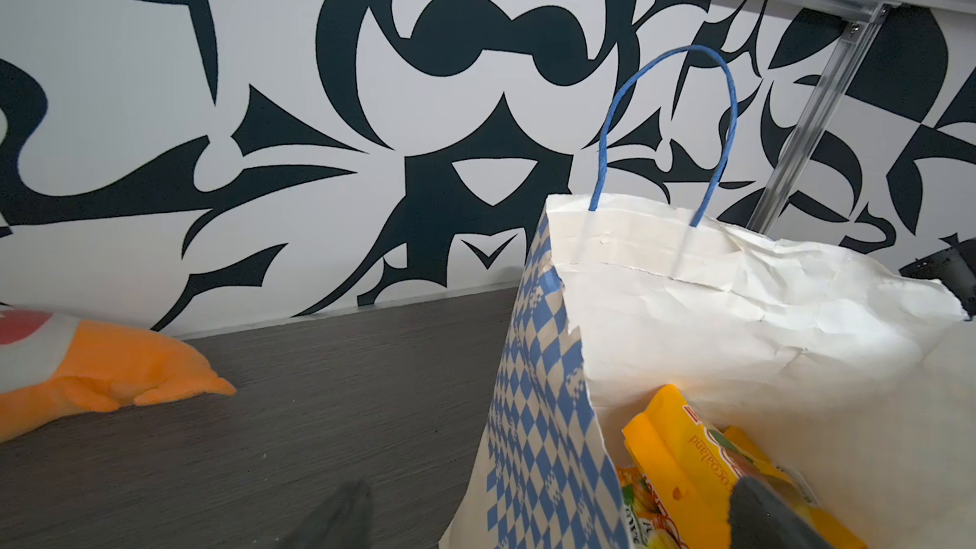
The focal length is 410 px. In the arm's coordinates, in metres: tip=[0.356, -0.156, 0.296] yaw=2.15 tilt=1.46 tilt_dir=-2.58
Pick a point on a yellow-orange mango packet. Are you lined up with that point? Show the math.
Yellow-orange mango packet: at (695, 460)
Spot straight below the gripper: below the picture
Gap right in the picture ≈ 0.136 m
Gap up in the picture ≈ 0.122 m
Picture right, in the arm's axes = (cos(yaw), sin(yaw)) = (cos(2.15), sin(2.15)) = (-0.547, 0.837)
Picture up, in the arm's axes = (-sin(yaw), cos(yaw)) = (-0.837, -0.547)
Move = gap right × picture right + gap up × picture up = 0.136 × (-0.547, 0.837) + 0.122 × (-0.837, -0.547) = (-0.177, 0.047) m
New position = tip + move = (0.356, -0.156) + (-0.177, 0.047) = (0.179, -0.109) m
Distance to move = √((-0.177)² + 0.047²) = 0.183 m
Lined up (within 0.02 m)? 0.183 ≥ 0.02, so no
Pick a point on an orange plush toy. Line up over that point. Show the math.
Orange plush toy: at (63, 379)
Spot straight below the gripper: below the picture
Gap right in the picture ≈ -0.344 m
Gap up in the picture ≈ 0.174 m
Picture right, in the arm's axes = (cos(yaw), sin(yaw)) = (cos(2.15), sin(2.15)) = (-0.547, 0.837)
Picture up, in the arm's axes = (-sin(yaw), cos(yaw)) = (-0.837, -0.547)
Move = gap right × picture right + gap up × picture up = -0.344 × (-0.547, 0.837) + 0.174 × (-0.837, -0.547) = (0.043, -0.383) m
New position = tip + move = (0.356, -0.156) + (0.043, -0.383) = (0.399, -0.539) m
Distance to move = √(0.043² + (-0.383)²) = 0.385 m
Lined up already (within 0.02 m)? 0.385 ≥ 0.02, so no
